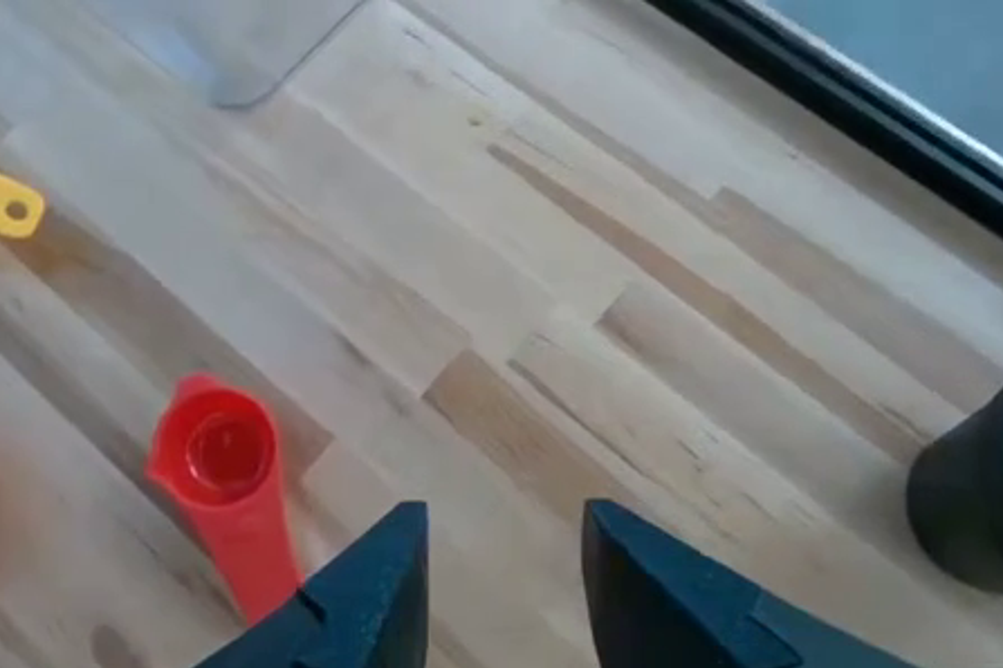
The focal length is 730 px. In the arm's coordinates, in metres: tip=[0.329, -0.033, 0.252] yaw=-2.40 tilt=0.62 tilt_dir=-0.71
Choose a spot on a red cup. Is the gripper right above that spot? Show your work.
Red cup: pixel (214, 462)
Where the gripper would land: (511, 576)
Gap right in the image: about -0.152 m
Gap up in the image: about 0.056 m
Image right, in the arm's axes = (cos(yaw), sin(yaw)) = (cos(-2.40), sin(-2.40)) = (-0.737, -0.675)
Image up, in the arm's axes = (-sin(yaw), cos(yaw)) = (0.675, -0.737)
Move = gap right * image right + gap up * image up = -0.152 * (-0.737, -0.675) + 0.056 * (0.675, -0.737) = (0.150, 0.061) m
New position = tip + move = (0.329, -0.033) + (0.150, 0.061) = (0.479, 0.028) m
Length of the move = sqrt(0.150^2 + 0.061^2) = 0.162 m
Lined up (within 0.02 m)? 0.162 >= 0.02, so no
